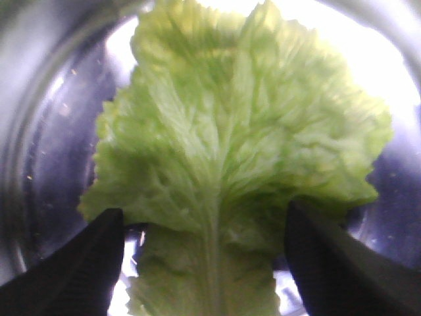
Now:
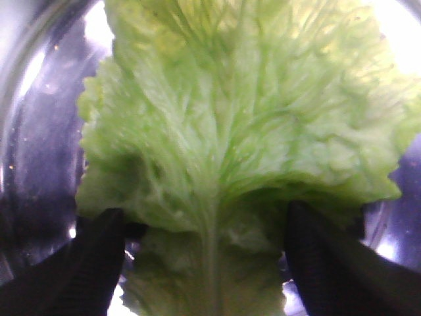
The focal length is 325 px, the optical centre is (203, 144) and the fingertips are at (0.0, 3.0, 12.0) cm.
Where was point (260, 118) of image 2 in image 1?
[255, 129]
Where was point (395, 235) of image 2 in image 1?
[379, 240]
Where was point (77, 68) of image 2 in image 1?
[91, 90]
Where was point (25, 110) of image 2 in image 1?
[45, 126]
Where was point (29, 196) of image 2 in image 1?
[44, 204]
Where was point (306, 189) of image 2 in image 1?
[296, 194]
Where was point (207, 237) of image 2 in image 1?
[210, 233]
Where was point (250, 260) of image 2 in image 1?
[247, 260]
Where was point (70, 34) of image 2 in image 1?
[87, 61]
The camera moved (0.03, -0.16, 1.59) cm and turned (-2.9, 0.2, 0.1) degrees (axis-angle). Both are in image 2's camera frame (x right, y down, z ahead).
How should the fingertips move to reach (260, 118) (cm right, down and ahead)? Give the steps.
In image 1: (255, 129)
Lens distortion: small
With the camera's turn undone = (255, 129) rotated by (2.9, -0.2, -0.1) degrees = (254, 112)
Shift in x = 254 - 260 = -6 px, too small to triangulate
Depth by eye ≈ 10.1 cm
Right of the camera = (x - centre x) × depth / focal length = (260 - 203) × 10.1 / 325 = 1.8 cm
Down from the camera = (y - centre y) × depth / focal length = (118 - 144) × 10.1 / 325 = -0.8 cm
Offset = (right, down, depth) - fingertips = (1.8, -0.8, 10.1) - (0.0, 3.0, 12.0) = (1.8, -3.8, -1.9) cm
Is that point where the fingertips would close? no
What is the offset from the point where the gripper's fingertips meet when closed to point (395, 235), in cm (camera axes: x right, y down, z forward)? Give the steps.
In image 1: (379, 240)
Lens distortion: small
With the camera's turn undone = (379, 240) rotated by (2.9, -0.2, -0.1) degrees = (375, 222)
Shift in x = 375 - 395 = -20 px
Pixels from centre = 375 - 203 = 172 px
Depth = (focal length × move right - pixels from centre × move ahead) / shift = (325 × 0.03 - 172 × 1.59) / (-20) = (9.75 - 273.48) / (-20) = -263.73 / (-20) = 13.2 cm
Right of the camera = (x - centre x) × depth / focal length = (395 - 203) × 13.2 / 325 = 7.8 cm
Down from the camera = (y - centre y) × depth / focal length = (235 - 144) × 13.2 / 325 = 3.7 cm
Offset = (right, down, depth) - fingertips = (7.8, 3.7, 13.2) - (0.0, 3.0, 12.0) = (7.8, 0.7, 1.2) cm
Is that point where the fingertips would close? no
